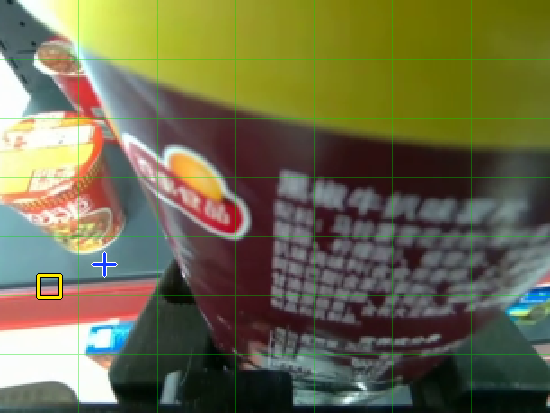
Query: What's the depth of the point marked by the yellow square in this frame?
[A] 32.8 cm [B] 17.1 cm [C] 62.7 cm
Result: A
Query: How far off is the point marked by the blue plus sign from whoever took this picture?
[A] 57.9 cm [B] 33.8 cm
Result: B
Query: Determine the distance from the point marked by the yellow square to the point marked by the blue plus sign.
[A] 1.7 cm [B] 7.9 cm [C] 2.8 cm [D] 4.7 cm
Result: D
